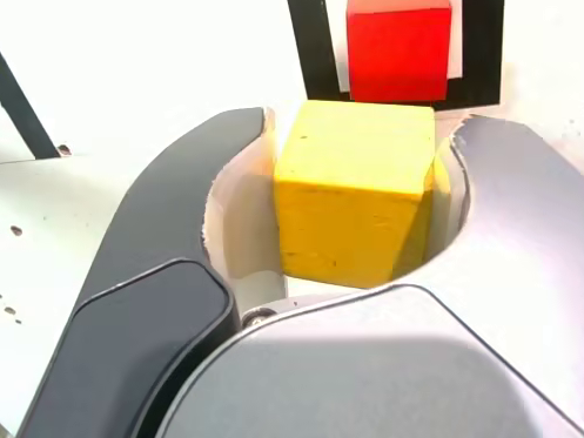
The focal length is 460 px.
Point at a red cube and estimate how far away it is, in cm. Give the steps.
Pixel: (398, 21)
Endpoints: (348, 41), (449, 41)
Apparent size = 449 - 348 = 101 px
Physical size ≈ 4.0 cm
Depth = focal length · physical size / apparent size = 460 · 4.0 / 101 = 18.2 cm
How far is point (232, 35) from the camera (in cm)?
23.5
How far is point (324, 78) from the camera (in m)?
0.241
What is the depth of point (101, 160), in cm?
29.8
